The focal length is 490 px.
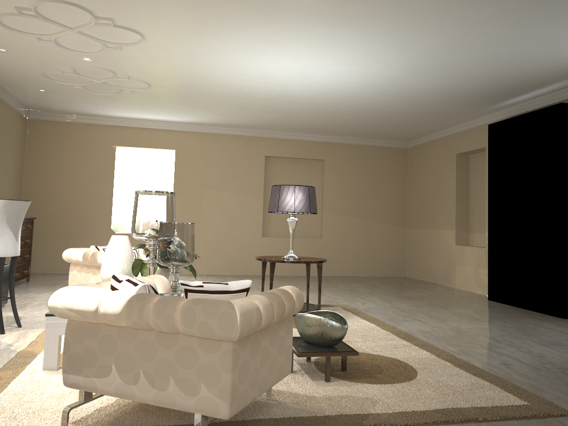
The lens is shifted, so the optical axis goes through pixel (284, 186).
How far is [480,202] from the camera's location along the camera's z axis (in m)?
6.96

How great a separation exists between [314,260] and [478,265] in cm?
314

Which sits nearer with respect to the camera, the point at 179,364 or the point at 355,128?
the point at 179,364

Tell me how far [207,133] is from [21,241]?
3173mm

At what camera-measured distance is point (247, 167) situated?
315 inches

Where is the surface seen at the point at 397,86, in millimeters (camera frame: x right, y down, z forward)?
(1245, -1090, 5364)

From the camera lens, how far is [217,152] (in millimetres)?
7916

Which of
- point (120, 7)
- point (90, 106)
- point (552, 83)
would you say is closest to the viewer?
point (120, 7)

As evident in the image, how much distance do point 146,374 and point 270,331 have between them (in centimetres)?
50

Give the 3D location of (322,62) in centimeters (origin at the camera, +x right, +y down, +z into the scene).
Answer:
(37, -118, 466)

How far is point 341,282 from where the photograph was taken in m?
7.25

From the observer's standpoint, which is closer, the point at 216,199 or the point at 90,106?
the point at 90,106

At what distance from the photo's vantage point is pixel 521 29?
12.2ft

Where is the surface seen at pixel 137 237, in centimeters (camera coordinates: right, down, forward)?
(-84, 29, 282)

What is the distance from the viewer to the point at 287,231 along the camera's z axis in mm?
8239

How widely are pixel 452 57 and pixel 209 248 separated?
482 cm

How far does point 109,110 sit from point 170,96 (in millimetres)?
1451

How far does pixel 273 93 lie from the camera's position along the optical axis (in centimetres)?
582

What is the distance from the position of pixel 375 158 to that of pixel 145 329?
7.11 metres

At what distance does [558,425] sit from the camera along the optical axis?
212cm

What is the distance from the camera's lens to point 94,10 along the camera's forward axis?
12.1 ft

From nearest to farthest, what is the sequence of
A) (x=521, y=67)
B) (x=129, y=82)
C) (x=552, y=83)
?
1. (x=521, y=67)
2. (x=552, y=83)
3. (x=129, y=82)
